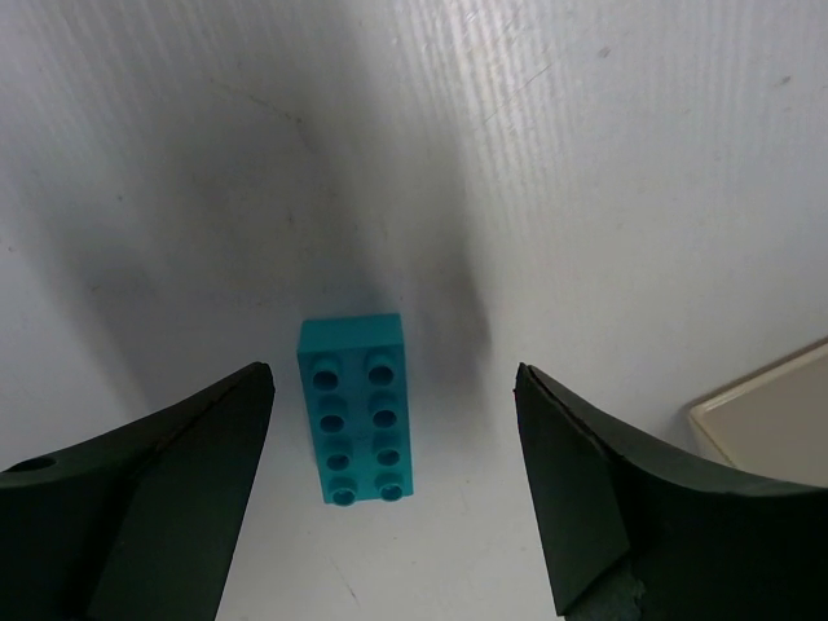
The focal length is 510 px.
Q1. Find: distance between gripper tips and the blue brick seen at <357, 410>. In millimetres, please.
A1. 18 mm

